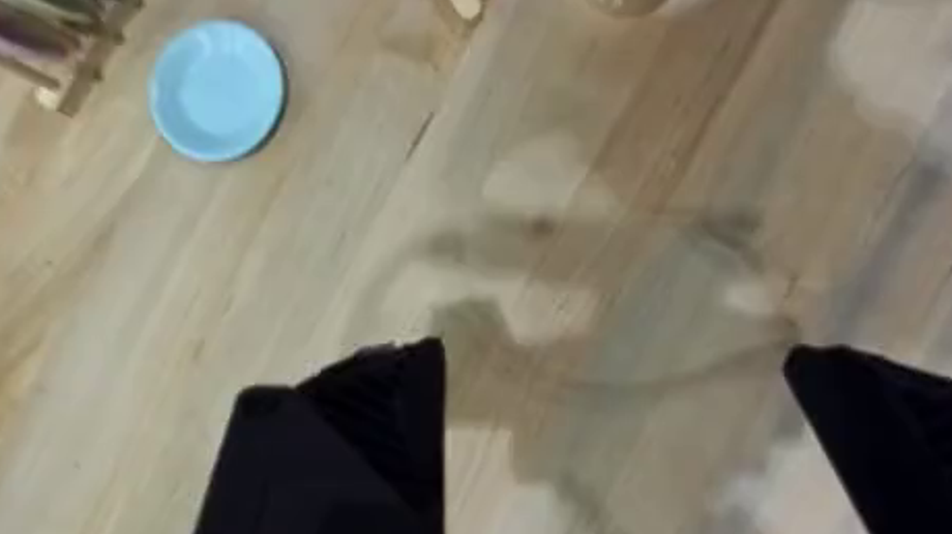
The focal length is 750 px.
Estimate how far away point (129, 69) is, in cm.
44.4
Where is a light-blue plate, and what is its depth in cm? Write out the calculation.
Location: (216, 83)
Endpoints: (217, 21), (217, 160)
Apparent size = 160 − 21 = 139 px
True size ≈ 7.8 cm
Depth = focal length × true size / apparent size = 750 × 7.8 / 139 = 42.1 cm
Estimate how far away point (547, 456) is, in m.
0.40
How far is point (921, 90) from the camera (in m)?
0.38
